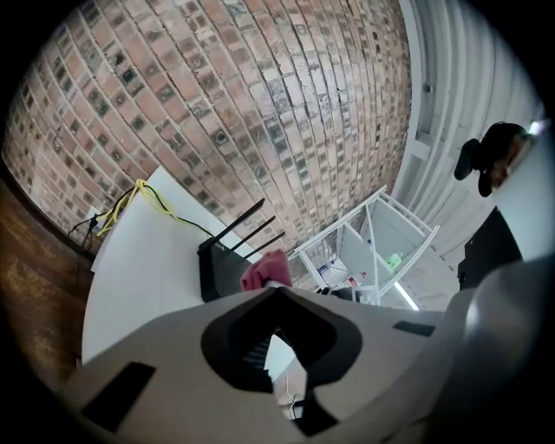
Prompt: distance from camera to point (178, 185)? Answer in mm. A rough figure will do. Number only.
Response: 397

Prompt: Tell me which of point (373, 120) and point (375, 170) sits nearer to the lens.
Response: point (373, 120)

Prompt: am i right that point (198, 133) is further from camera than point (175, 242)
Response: Yep

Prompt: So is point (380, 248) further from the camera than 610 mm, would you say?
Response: Yep

